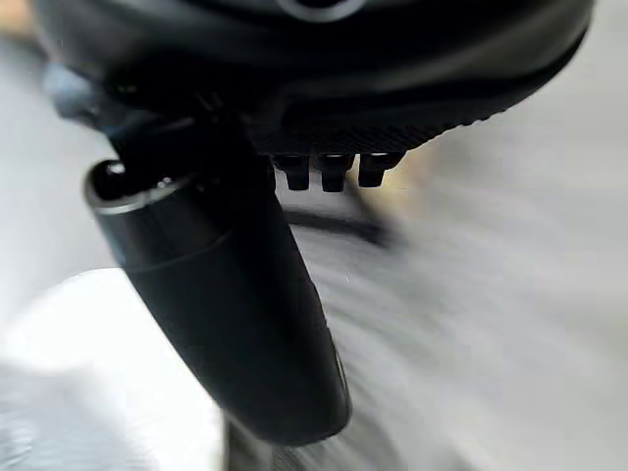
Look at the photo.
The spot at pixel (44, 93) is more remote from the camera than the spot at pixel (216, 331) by 62.5 centimetres.
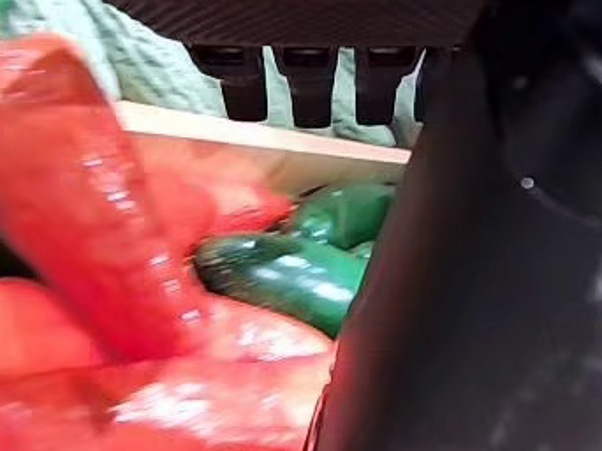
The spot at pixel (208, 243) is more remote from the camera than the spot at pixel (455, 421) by 15.0 centimetres.
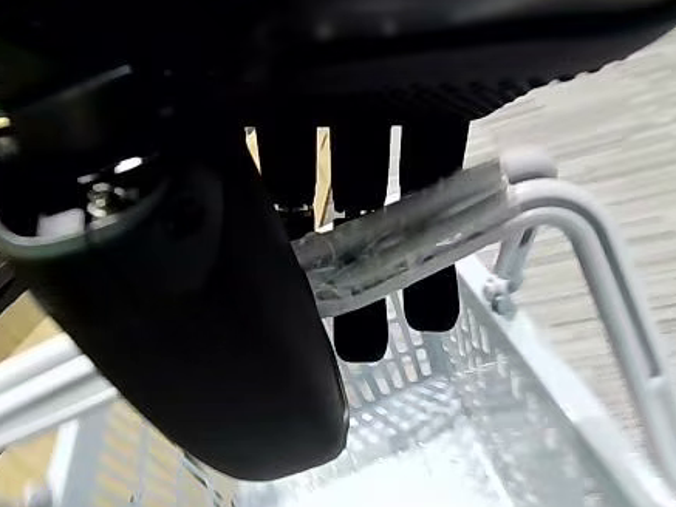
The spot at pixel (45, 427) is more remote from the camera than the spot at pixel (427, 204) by 2.4 centimetres.
